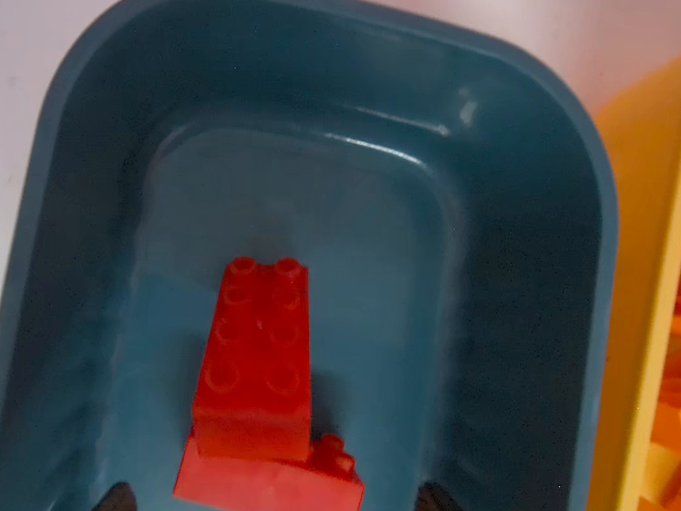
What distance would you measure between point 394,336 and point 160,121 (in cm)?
12.4

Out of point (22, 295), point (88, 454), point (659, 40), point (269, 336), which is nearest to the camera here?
point (22, 295)

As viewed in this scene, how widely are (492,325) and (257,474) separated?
0.100m

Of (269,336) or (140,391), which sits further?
(140,391)

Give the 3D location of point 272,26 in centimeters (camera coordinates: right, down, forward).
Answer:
(-2.1, -6.3, 12.7)

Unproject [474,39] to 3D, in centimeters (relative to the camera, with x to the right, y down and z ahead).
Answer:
(3.7, -5.7, 13.1)

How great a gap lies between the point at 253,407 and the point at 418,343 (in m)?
0.094

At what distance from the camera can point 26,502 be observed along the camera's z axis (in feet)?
0.379

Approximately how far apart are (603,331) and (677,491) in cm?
13.2

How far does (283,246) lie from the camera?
7.04 inches

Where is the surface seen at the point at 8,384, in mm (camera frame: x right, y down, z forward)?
(-84, 30, 98)

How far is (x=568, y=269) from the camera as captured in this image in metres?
0.146

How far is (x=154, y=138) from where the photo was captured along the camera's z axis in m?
0.160

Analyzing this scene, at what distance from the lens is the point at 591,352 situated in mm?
136

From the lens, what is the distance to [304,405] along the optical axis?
0.389ft

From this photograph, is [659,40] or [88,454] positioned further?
[659,40]

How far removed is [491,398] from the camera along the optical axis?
166 mm

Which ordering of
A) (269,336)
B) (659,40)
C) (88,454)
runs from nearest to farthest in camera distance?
(269,336)
(88,454)
(659,40)

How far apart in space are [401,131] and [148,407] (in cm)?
14.4

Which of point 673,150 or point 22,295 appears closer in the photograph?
point 22,295

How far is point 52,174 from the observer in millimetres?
103

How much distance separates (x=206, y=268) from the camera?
17.1 cm
